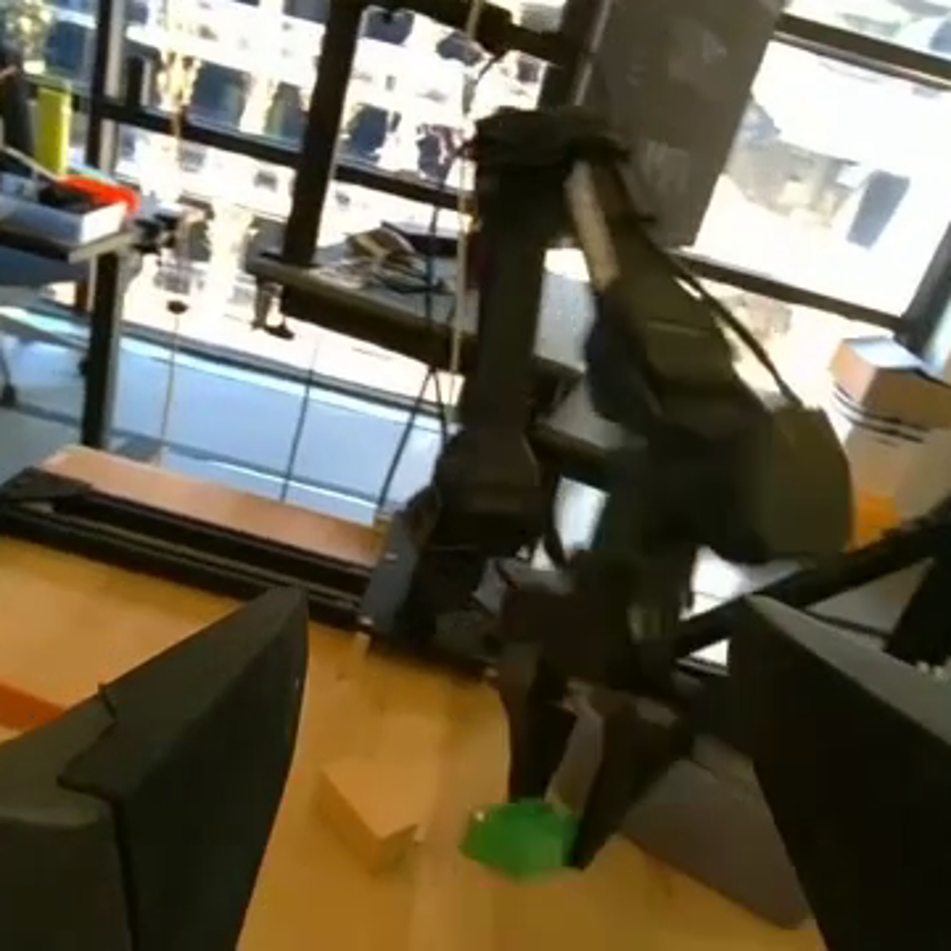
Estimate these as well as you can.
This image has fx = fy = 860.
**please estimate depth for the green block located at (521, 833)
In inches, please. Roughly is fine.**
17 inches

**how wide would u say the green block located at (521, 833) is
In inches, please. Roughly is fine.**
2 inches

